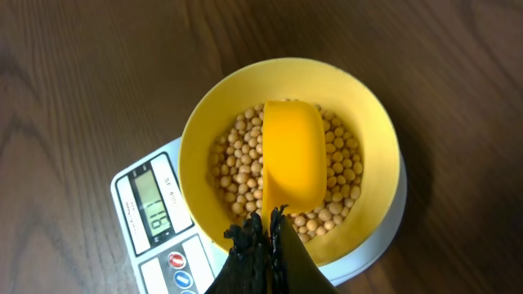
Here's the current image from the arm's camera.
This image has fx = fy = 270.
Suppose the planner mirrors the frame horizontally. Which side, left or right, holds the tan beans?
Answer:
left
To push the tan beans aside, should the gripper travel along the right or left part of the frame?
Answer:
right
